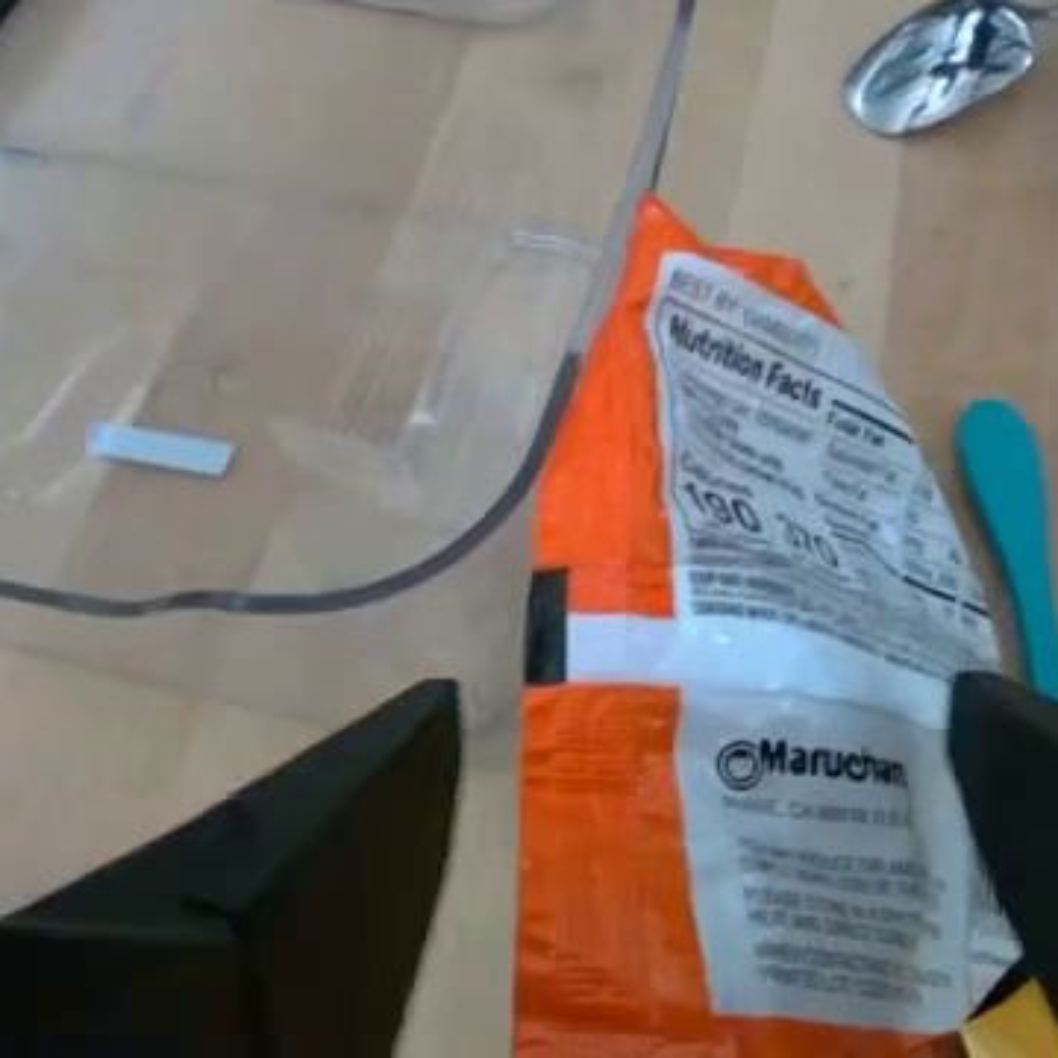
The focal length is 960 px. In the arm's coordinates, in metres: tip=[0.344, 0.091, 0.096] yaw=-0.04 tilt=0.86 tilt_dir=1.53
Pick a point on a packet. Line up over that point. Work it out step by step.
Packet: at (762, 921)
Spot straight below the gripper: (698, 704)
Gap right in the picture ~ 0.004 m
Gap up in the picture ~ -0.025 m
Picture right, in the arm's axes = (cos(yaw), sin(yaw)) = (cos(-0.04), sin(-0.04)) = (0.999, -0.040)
Picture up, in the arm's axes = (-sin(yaw), cos(yaw)) = (0.040, 0.999)
Move = gap right * picture right + gap up * picture up = 0.004 * (0.999, -0.040) + (-0.025) * (0.040, 0.999) = (0.003, -0.025) m
Goal = tip + move = (0.344, 0.091) + (0.003, -0.025) = (0.347, 0.066) m
Length of the move = sqrt(0.003**2 + (-0.025)**2) = 0.025 m
Lined up before the move (within 0.02 m)? 0.025 >= 0.02, so no
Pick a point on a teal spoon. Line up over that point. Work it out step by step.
Teal spoon: at (997, 445)
Spot straight below the gripper: (698, 704)
Gap right in the picture ~ 0.083 m
Gap up in the picture ~ 0.094 m
Picture right, in the arm's axes = (cos(yaw), sin(yaw)) = (cos(-0.04), sin(-0.04)) = (0.999, -0.040)
Picture up, in the arm's axes = (-sin(yaw), cos(yaw)) = (0.040, 0.999)
Move = gap right * picture right + gap up * picture up = 0.083 * (0.999, -0.040) + 0.094 * (0.040, 0.999) = (0.087, 0.091) m
Goal = tip + move = (0.344, 0.091) + (0.087, 0.091) = (0.431, 0.182) m
Length of the move = sqrt(0.087**2 + 0.091**2) = 0.126 m
Lined up before the move (within 0.02 m)? 0.126 >= 0.02, so no
